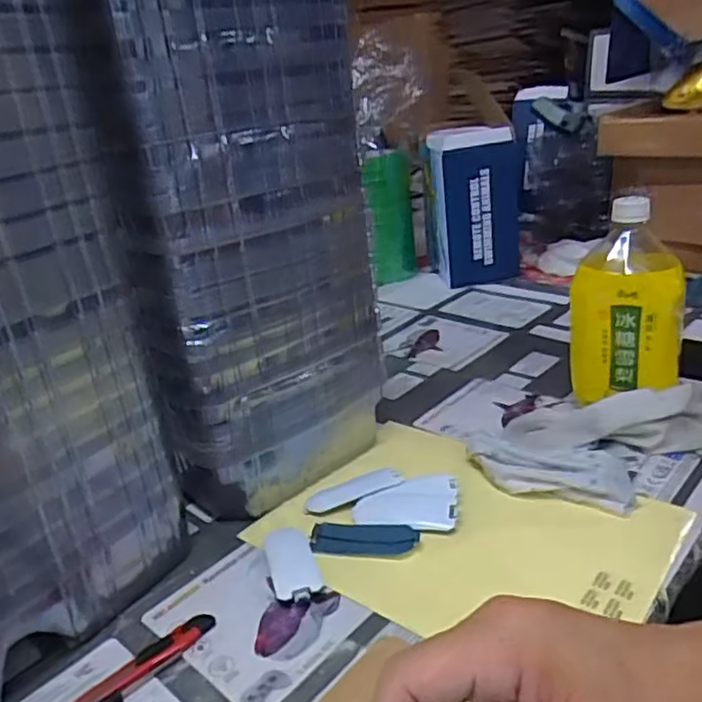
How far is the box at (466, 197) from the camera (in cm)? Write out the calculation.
Endpoints: (467, 127), (482, 284)
True span ≈ 23.6 cm
Span in the image = √((482 − 467)² + (284 − 127)²) = 158 px
Focal length ≈ 660 px
Depth = focal length × true span ÷ span in the image = 660 × 23.6 ÷ 158 = 98.6 cm
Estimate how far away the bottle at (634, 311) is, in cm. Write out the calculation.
Endpoints: (631, 193), (626, 391)
True span ≈ 18.7 cm
Span in the image = √((631 − 626)² + (391 − 193)²) = 198 px
Depth = focal length × true span ÷ span in the image = 660 × 18.7 ÷ 198 = 62.3 cm
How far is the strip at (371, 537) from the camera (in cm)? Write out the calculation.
Endpoints: (309, 538), (419, 542)
True span ≈ 8.5 cm
Span in the image = √((419 − 309)² + (542 − 538)²) = 110 px
Depth = focal length × true span ÷ span in the image = 660 × 8.5 ÷ 110 = 51.0 cm
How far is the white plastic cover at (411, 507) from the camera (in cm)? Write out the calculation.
Endpoints: (352, 508), (458, 508)
True span ≈ 8.7 cm
Span in the image = 458 − 352 = 106 px
Depth = focal length × true span ÷ span in the image = 660 × 8.7 ÷ 106 = 54.2 cm
